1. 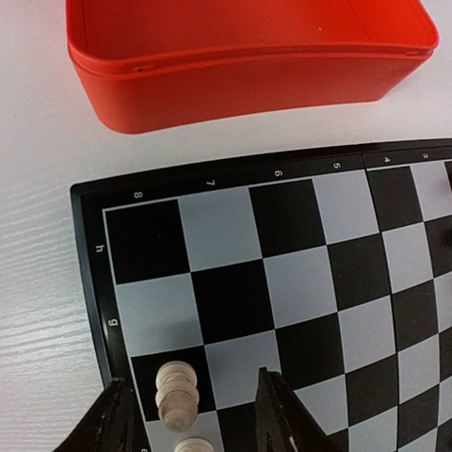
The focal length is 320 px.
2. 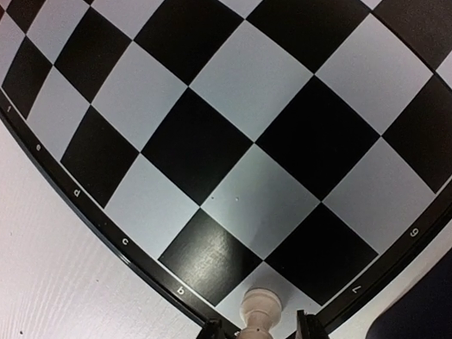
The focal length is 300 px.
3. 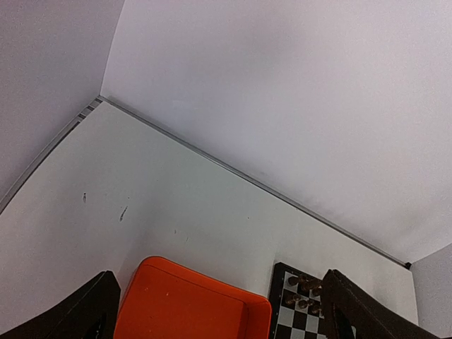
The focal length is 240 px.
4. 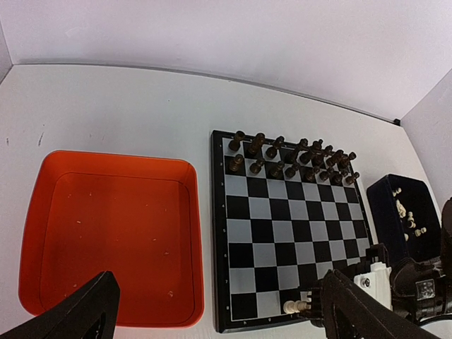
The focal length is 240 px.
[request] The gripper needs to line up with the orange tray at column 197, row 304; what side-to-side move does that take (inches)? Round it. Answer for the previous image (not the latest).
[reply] Close to 1 in to the left.
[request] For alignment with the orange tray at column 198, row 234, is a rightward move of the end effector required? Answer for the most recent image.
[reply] Nope
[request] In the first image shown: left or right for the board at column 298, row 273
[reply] Right, as far as I can tell.
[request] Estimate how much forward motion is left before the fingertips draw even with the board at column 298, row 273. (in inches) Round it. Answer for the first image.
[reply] 2 in or so.
